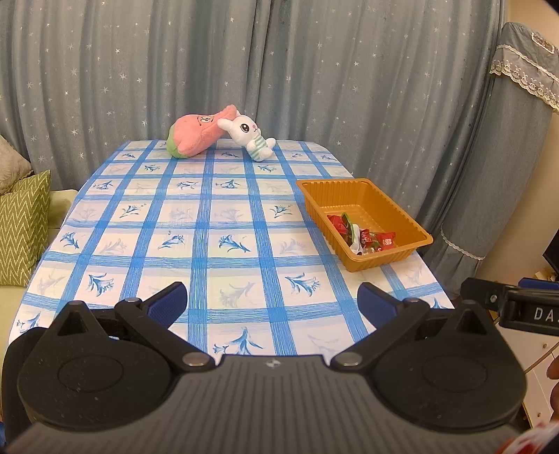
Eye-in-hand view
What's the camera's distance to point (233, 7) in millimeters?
About 660 mm.
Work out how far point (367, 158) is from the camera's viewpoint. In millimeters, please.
About 1208 mm.
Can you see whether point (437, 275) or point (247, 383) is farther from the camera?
Point (437, 275).
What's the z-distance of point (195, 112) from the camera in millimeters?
About 973 mm.
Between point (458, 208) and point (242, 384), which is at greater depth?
Point (458, 208).
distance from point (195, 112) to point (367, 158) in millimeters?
About 832 mm.
